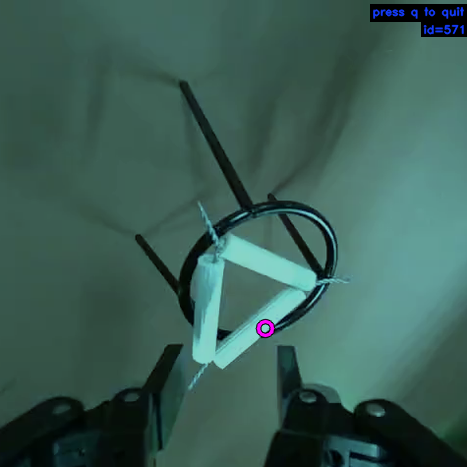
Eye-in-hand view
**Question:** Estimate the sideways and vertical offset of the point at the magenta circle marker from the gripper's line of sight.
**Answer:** right by 0.6 in / up by 0.2 in

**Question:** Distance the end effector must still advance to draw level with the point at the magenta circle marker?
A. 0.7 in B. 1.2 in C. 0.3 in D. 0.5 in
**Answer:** B

